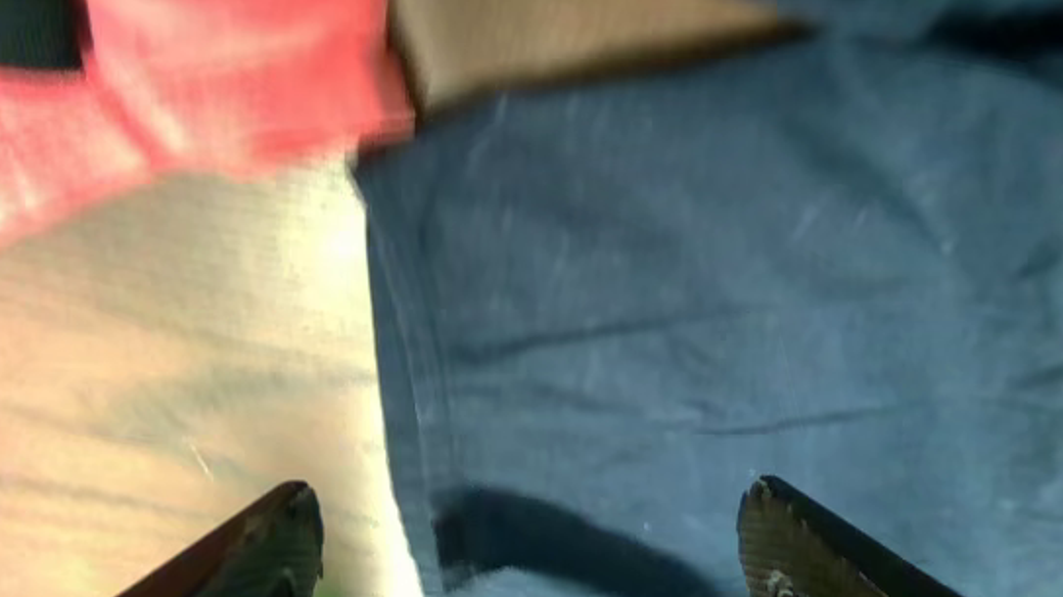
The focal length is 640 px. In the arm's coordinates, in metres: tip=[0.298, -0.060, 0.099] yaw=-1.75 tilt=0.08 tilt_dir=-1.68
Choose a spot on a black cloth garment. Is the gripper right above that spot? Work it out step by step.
Black cloth garment: pixel (776, 263)
Where the gripper would land: (501, 240)
Error right in the picture: about 0.087 m
Error up in the picture: about -0.009 m
Picture right, in the arm's axes = (cos(yaw), sin(yaw)) = (cos(-1.75), sin(-1.75)) = (-0.178, -0.984)
Picture up, in the arm's axes = (-sin(yaw), cos(yaw)) = (0.984, -0.178)
Move = error right * picture right + error up * picture up = 0.087 * (-0.178, -0.984) + (-0.009) * (0.984, -0.178) = (-0.024, -0.084) m
New position = tip + move = (0.298, -0.060) + (-0.024, -0.084) = (0.274, -0.144) m
Distance to move = sqrt((-0.024)^2 + (-0.084)^2) = 0.087 m
Lined up (within 0.02 m)? 0.087 >= 0.02, so no
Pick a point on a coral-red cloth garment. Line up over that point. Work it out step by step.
Coral-red cloth garment: pixel (237, 79)
Where the gripper would land: (501, 240)
Error right in the picture: about -0.068 m
Error up in the picture: about 0.049 m
Picture right, in the arm's axes = (cos(yaw), sin(yaw)) = (cos(-1.75), sin(-1.75)) = (-0.178, -0.984)
Picture up, in the arm's axes = (-sin(yaw), cos(yaw)) = (0.984, -0.178)
Move = error right * picture right + error up * picture up = -0.068 * (-0.178, -0.984) + 0.049 * (0.984, -0.178) = (0.060, 0.058) m
New position = tip + move = (0.298, -0.060) + (0.060, 0.058) = (0.358, -0.002) m
Distance to move = sqrt(0.060^2 + 0.058^2) = 0.083 m
Lined up before the move (within 0.02 m)? 0.083 >= 0.02, so no
